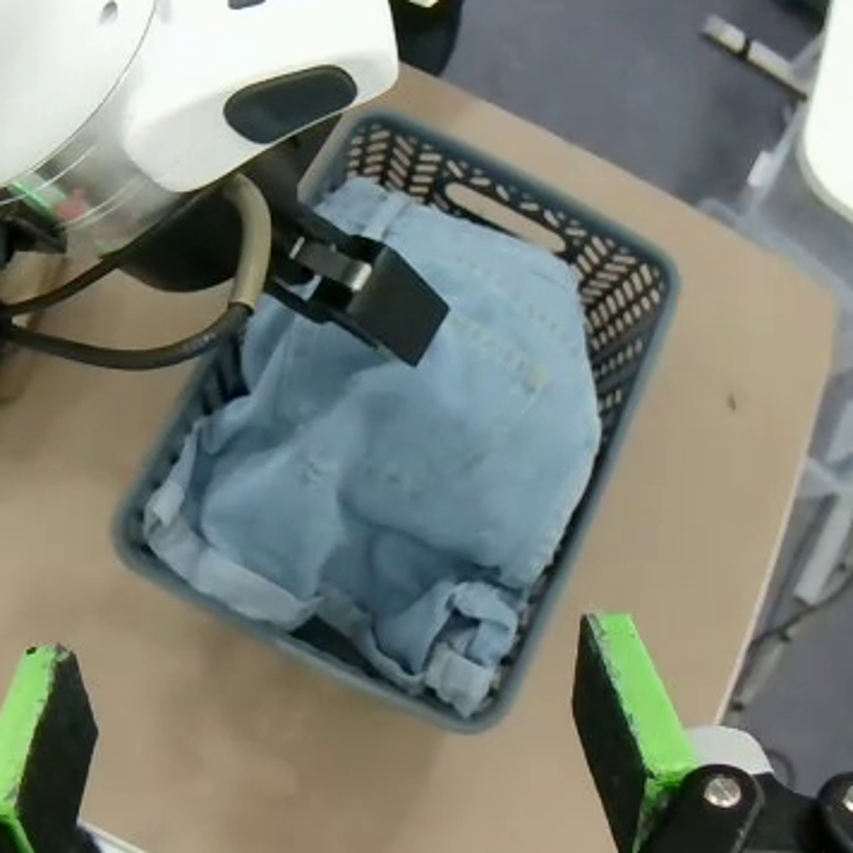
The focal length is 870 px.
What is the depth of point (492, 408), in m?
0.42
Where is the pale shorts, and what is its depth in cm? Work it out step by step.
Pixel: (420, 434)
Endpoints: (241, 361), (571, 515)
Span in the image = sqrt((571 - 241)^2 + (515 - 361)^2) = 364 px
Actual span: about 18.9 cm
Depth = focal length * actual span / span in the image = 870 * 18.9 / 364 = 45.2 cm
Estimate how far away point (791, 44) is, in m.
1.90
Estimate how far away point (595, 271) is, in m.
0.54
